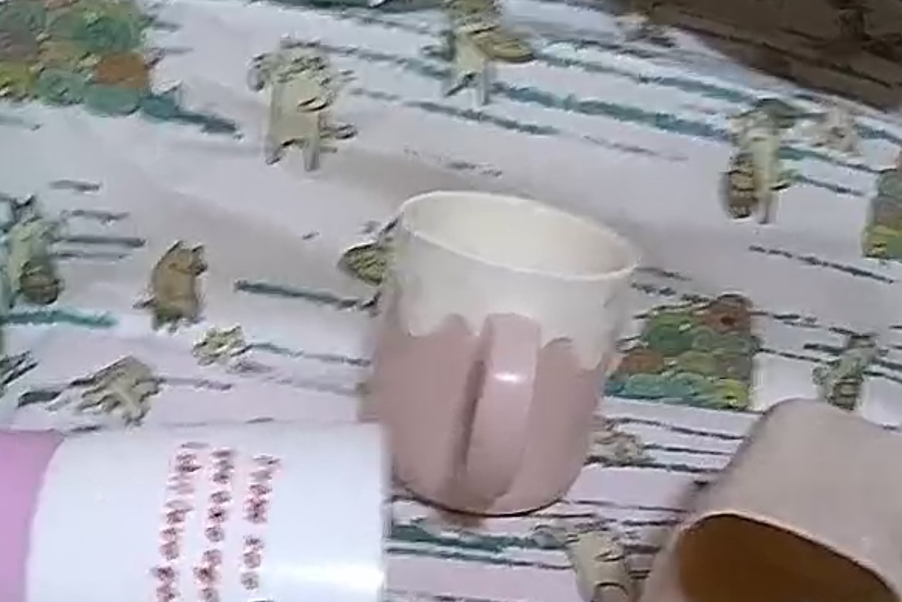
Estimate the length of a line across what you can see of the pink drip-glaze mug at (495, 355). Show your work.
Actual size ≈ 7.6 cm
Edge pixels: (378, 336), (607, 373)
Size in the image = √((607 - 378)² + (373 - 336)²) = 232 px
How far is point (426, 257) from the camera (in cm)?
29.4
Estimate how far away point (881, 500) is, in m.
0.23
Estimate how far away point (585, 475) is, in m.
0.35
